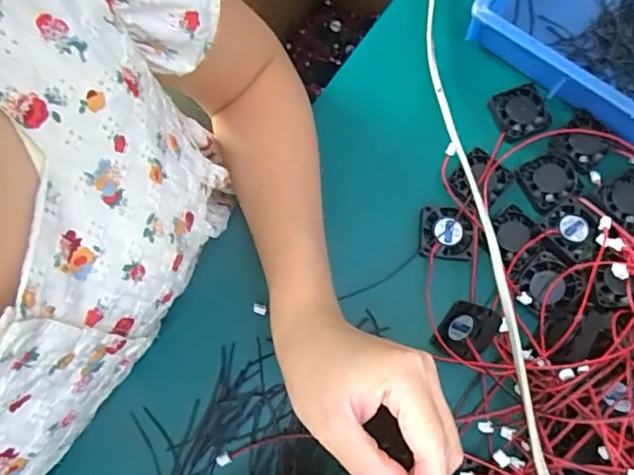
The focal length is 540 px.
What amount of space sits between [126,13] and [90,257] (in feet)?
0.376

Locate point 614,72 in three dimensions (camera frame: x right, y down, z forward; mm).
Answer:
(242, -134, 441)

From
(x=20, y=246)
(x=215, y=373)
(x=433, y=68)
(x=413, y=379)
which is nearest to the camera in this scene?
(x=20, y=246)

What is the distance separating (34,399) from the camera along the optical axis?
10.33 inches

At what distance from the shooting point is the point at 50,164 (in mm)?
227

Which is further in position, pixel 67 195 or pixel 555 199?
pixel 555 199

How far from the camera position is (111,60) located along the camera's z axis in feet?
0.782

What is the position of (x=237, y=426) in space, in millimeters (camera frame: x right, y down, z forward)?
(-56, 133, 379)

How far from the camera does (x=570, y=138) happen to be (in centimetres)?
42.7

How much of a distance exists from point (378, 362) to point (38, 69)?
0.196 metres

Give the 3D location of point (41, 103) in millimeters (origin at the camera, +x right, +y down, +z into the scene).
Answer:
(-111, -54, 218)

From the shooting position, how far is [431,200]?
420 mm

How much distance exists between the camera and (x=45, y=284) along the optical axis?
23.1 cm

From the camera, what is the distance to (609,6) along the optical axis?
0.457 m

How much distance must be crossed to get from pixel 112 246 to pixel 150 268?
2.9cm

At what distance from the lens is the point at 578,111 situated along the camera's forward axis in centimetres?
43.4

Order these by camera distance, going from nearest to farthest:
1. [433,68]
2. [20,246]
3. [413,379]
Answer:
[20,246], [413,379], [433,68]

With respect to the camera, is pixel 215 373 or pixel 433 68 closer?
pixel 215 373

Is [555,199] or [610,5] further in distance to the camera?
[610,5]

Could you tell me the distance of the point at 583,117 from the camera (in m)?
0.433

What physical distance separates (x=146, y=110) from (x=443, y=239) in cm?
23.6

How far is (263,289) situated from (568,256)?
22.2cm

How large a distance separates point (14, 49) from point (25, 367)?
0.435 feet
